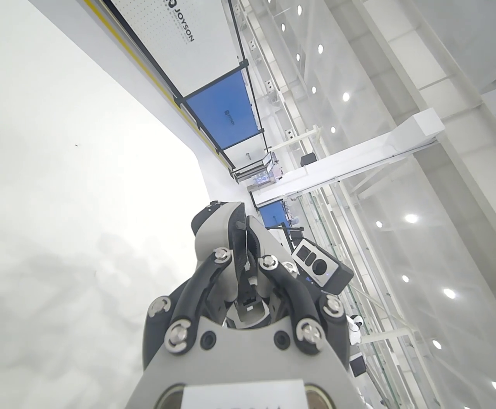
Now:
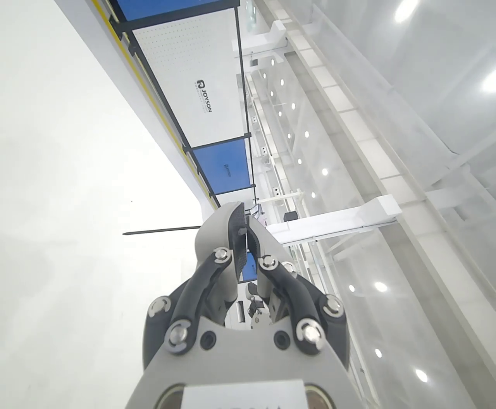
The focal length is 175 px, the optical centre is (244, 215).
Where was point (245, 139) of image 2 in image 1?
[243, 71]
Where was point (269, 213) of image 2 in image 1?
[284, 160]
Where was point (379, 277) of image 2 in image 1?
[410, 209]
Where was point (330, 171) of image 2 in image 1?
[353, 94]
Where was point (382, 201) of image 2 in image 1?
[419, 120]
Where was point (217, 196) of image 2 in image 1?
[225, 151]
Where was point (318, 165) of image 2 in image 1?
[338, 90]
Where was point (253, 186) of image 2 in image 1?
[262, 131]
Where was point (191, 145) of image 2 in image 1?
[183, 95]
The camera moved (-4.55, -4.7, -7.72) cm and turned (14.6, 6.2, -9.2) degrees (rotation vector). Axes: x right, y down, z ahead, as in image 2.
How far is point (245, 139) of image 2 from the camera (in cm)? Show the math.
Match in image 1: (243, 71)
Lens distortion: small
With the camera's turn undone = (243, 71) rotated by (-14.6, -6.2, 9.2) degrees = (242, 134)
Shift in y = 134 - 139 = -5 px, too small to triangulate
Depth by eye ≈ 256.4 cm
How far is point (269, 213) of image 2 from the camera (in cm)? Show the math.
Match in image 1: (284, 160)
Lens distortion: small
With the camera's turn undone = (284, 160) rotated by (-14.6, -6.2, 9.2) degrees = (268, 212)
Shift in x = 268 - 269 = -1 px, too small to triangulate
Depth by eye ≈ 561.0 cm
